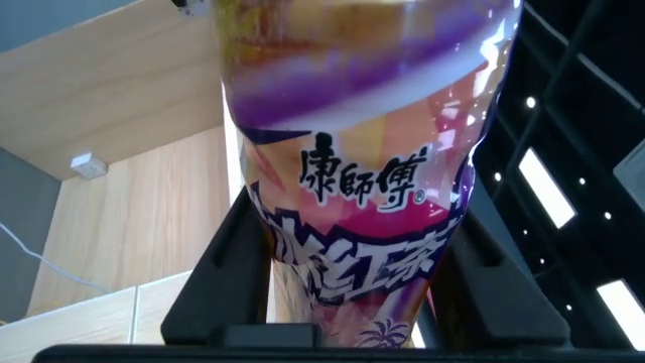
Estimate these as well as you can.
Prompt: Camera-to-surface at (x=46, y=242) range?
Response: 115.7 cm

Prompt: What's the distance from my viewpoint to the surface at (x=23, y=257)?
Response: 106.9 cm

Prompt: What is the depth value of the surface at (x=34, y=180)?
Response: 119.5 cm

